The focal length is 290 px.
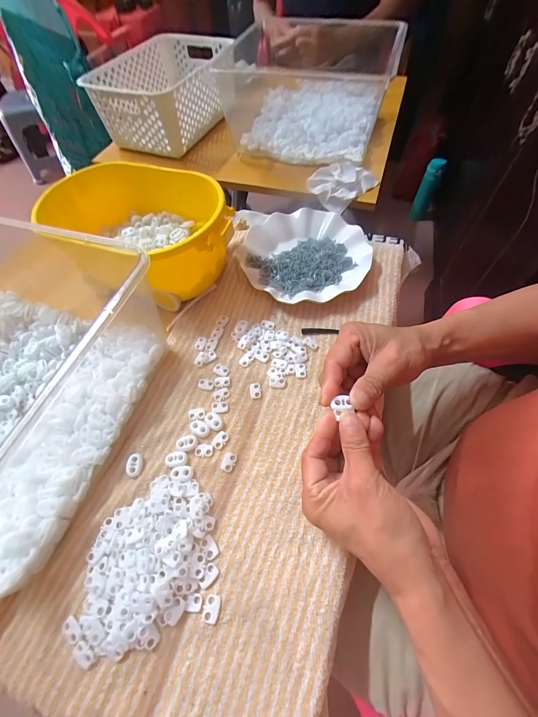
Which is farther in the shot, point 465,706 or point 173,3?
point 173,3

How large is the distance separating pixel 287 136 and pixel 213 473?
0.65 meters

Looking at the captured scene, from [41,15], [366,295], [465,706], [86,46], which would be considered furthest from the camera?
[86,46]

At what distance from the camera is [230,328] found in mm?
382

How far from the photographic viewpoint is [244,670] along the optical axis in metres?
0.22

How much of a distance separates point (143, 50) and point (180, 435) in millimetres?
862

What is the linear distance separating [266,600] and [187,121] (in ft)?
2.55

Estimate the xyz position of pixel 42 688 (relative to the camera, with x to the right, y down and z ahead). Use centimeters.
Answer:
(-17.3, 25.2, 22.5)

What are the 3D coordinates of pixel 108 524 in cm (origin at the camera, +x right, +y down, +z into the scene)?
(-15.0, 15.5, 27.4)

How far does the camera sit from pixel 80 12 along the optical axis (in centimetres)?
106.0

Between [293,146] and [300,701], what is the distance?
2.517 ft

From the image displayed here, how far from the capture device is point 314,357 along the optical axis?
1.169ft

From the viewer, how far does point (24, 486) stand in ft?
0.89

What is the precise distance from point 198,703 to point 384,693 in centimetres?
15.8

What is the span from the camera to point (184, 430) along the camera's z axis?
0.32 metres

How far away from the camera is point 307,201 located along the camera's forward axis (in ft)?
1.81

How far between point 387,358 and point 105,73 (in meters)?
0.78

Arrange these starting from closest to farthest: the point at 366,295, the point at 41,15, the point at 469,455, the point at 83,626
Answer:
the point at 83,626
the point at 469,455
the point at 366,295
the point at 41,15

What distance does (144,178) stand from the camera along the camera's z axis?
410 mm

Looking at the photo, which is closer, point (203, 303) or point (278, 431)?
point (278, 431)

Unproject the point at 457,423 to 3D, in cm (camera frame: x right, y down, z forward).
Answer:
(24.6, 8.5, 38.3)

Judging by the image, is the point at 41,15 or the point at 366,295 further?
the point at 41,15

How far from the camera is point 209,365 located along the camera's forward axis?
0.36 m
